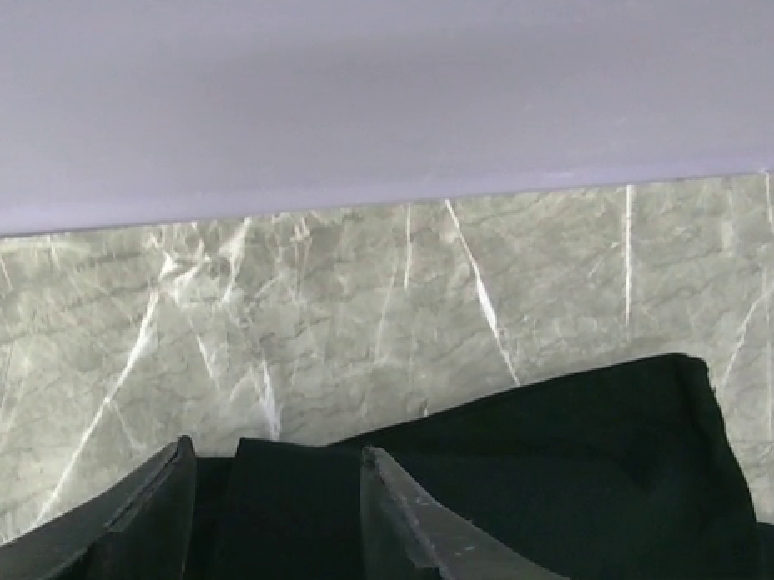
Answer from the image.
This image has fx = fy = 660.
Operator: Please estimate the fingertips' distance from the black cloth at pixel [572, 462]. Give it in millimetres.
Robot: 151
